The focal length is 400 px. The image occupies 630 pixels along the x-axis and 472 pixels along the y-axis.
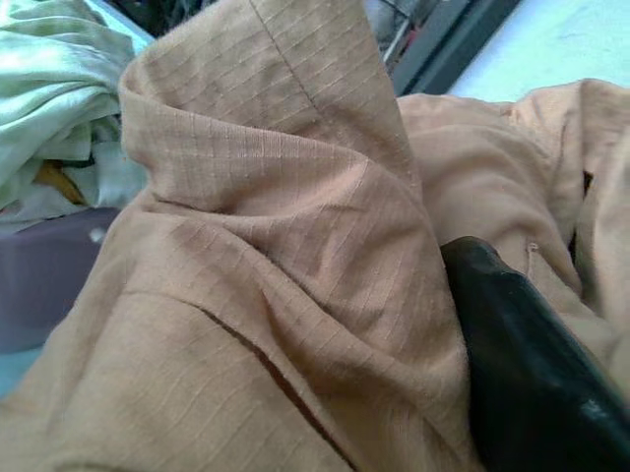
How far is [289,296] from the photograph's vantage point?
0.219 feet

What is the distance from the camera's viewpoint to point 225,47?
7.7 cm

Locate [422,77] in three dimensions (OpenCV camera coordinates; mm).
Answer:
(173, -251, 659)

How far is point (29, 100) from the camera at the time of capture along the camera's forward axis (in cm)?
26.7

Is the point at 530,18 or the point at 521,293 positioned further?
the point at 530,18

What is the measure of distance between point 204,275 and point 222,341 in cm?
1.2

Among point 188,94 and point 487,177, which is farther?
point 487,177

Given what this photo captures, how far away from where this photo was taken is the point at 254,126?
3.14 inches

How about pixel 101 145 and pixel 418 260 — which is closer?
pixel 418 260

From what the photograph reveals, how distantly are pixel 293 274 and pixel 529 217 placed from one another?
76 millimetres

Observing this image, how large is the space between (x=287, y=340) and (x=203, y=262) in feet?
0.065

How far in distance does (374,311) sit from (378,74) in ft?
0.160

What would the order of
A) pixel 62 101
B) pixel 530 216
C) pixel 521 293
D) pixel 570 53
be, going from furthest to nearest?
pixel 570 53, pixel 62 101, pixel 530 216, pixel 521 293

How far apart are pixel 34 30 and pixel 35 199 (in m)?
0.125

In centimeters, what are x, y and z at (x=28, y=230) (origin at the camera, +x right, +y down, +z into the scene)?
(-25.3, 0.2, 34.5)

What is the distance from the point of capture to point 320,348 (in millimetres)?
62

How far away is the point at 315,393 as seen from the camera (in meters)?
0.061

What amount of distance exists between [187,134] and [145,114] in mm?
10

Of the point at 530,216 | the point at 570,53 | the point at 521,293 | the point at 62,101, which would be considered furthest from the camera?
the point at 570,53

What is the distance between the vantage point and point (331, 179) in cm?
7.3

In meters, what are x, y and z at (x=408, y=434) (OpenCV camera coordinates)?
(0.014, 0.032, 0.061)

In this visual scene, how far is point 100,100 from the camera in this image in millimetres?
304

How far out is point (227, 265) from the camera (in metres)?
0.068
